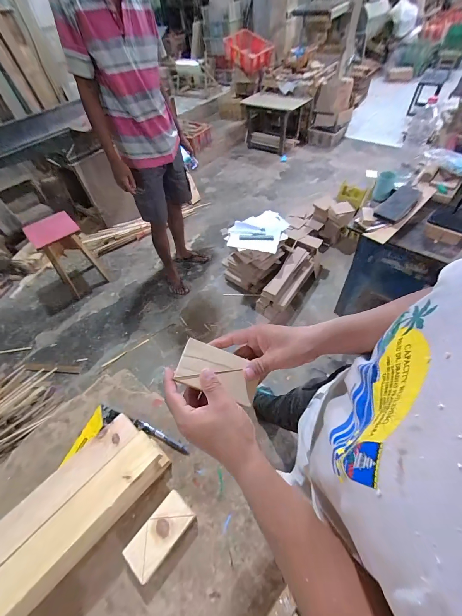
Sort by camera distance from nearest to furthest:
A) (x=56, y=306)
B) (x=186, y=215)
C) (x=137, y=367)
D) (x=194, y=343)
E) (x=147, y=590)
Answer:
(x=194, y=343)
(x=147, y=590)
(x=137, y=367)
(x=56, y=306)
(x=186, y=215)

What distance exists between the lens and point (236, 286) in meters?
1.875

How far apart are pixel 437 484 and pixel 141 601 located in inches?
21.90

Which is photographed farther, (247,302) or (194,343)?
(247,302)

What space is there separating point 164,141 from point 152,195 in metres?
0.383

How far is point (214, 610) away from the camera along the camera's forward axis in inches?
16.76

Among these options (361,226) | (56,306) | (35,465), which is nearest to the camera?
(35,465)

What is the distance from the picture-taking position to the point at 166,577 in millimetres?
455

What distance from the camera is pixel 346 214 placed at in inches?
69.25

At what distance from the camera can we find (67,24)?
3.662 feet

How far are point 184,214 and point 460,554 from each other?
257.9cm

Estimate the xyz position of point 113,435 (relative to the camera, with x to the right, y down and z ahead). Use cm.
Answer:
(-23.5, 25.5, 51.5)

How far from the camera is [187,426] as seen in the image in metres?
0.311

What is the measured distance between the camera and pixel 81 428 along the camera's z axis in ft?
2.007

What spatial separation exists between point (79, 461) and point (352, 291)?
133.8cm

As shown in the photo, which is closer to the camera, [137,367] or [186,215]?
[137,367]

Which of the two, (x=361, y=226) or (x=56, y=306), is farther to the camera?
(x=56, y=306)

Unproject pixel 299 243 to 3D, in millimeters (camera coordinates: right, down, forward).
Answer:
(467, -443, 1767)

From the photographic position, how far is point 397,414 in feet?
0.717

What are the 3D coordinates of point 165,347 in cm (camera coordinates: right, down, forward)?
(-41.6, 25.1, 163.8)

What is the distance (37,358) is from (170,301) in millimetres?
907

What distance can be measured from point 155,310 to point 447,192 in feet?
5.514

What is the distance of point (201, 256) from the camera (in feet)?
6.948
